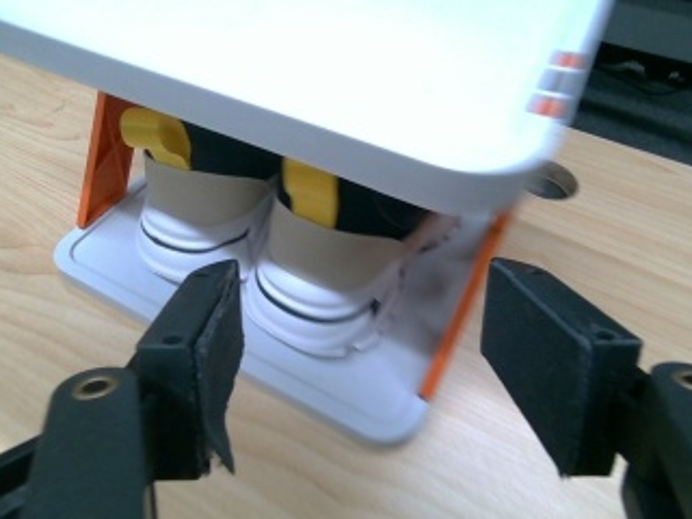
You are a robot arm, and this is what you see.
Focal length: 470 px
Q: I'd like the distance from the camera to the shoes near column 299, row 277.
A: About 23.0 cm
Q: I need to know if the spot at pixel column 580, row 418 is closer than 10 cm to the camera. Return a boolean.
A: True
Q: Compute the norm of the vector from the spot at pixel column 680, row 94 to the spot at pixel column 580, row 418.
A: About 229.9 cm
